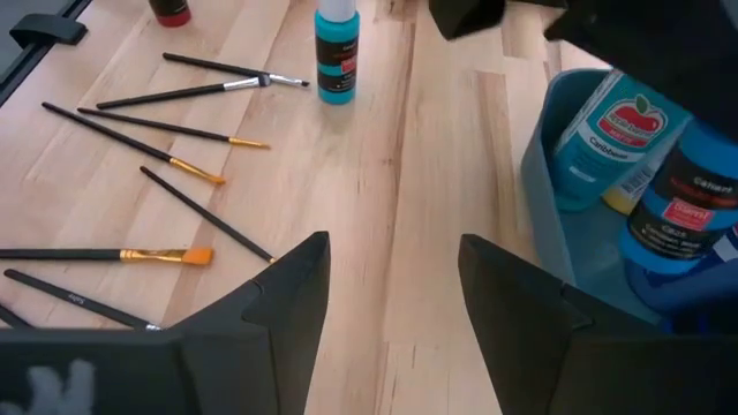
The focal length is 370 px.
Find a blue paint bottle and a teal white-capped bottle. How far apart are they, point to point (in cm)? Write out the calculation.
Blue paint bottle: pixel (683, 217), depth: about 15.2 cm
Teal white-capped bottle: pixel (344, 50), depth: about 28.3 cm
Gap across the image: about 19.2 cm
Depth gap = 28.3 - 15.2 = 13.1 cm
Straight-line distance = sqrt(gap across the image^2 + depth gap^2) = sqrt(19.2^2 + 13.1^2) = 23.2 cm
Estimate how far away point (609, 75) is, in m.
0.216
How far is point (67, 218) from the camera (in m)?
0.261
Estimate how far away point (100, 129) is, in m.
0.298
